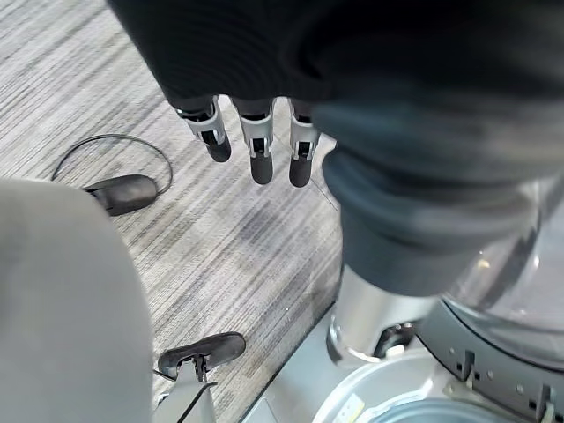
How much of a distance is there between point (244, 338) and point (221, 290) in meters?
0.13

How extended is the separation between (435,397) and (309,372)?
244mm

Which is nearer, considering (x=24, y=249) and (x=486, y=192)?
(x=486, y=192)

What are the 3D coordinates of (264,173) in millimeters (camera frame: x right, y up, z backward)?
(-19, 43, -223)

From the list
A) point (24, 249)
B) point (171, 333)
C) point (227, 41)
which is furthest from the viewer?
point (171, 333)

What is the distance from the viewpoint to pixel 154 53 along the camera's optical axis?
0.06 meters

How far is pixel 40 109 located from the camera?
493 mm

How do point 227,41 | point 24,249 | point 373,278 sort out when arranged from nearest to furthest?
point 227,41, point 373,278, point 24,249

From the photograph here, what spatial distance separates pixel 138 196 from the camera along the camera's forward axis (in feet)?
1.77

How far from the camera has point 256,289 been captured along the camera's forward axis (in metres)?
0.64

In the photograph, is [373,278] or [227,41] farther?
[373,278]

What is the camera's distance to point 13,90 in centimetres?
47.9

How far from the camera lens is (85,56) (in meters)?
0.51

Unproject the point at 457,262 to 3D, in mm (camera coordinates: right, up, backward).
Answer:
(42, -9, -68)

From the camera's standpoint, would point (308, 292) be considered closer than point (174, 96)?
No

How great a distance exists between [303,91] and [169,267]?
22.76 inches

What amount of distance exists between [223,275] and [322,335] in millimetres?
261

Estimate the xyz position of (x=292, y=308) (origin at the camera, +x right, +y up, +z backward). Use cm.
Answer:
(0.9, -20.4, -68.2)

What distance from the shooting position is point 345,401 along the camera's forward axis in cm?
48.7

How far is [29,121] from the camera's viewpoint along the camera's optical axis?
1.603ft

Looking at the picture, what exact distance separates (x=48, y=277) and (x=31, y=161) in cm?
46.0

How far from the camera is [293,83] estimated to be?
0.06 metres

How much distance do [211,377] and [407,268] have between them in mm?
669
